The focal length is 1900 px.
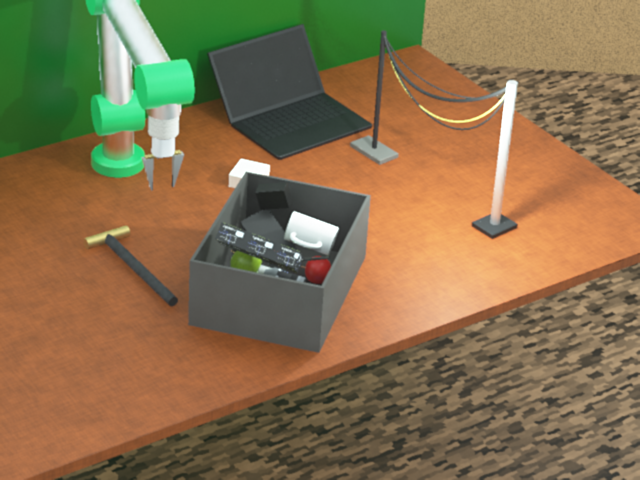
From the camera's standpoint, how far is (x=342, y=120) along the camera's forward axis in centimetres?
494.9

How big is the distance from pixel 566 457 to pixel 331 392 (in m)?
0.705

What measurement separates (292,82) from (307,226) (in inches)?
33.78

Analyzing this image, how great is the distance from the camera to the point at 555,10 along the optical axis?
714.7 centimetres

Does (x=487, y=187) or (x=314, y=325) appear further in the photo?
(x=487, y=187)

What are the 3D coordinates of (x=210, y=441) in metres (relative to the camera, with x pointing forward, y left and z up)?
(5.289, 0.306, -0.562)

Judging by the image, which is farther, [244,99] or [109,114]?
[244,99]

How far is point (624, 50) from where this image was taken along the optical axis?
723.0cm

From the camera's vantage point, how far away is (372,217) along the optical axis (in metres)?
4.581

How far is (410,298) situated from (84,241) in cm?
76.8

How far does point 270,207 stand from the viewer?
434.8 cm

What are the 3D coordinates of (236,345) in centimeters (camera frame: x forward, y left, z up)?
(411.4, 18.1, -22.9)

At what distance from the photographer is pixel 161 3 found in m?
4.770

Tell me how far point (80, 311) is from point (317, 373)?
0.555 metres

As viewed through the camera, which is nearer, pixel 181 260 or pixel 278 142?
pixel 181 260

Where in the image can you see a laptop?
(280, 95)

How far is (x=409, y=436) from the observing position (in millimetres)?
5357

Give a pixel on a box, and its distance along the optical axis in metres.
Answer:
(259, 247), 4.088 metres

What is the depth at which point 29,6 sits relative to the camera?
178.99 inches
